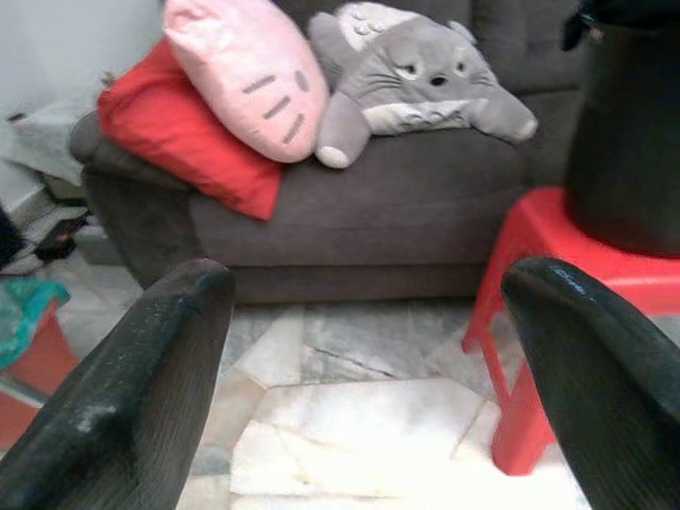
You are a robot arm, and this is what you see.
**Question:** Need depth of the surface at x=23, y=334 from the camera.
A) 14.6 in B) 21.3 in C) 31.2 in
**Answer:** C

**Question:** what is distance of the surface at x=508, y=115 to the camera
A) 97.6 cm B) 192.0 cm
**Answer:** A

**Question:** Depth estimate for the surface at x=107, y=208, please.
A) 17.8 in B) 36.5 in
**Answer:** B

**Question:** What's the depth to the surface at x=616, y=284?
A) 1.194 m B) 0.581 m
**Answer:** B

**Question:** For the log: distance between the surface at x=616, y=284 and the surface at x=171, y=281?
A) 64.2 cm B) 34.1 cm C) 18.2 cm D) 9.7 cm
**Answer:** A

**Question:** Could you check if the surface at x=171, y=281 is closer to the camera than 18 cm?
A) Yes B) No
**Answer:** A

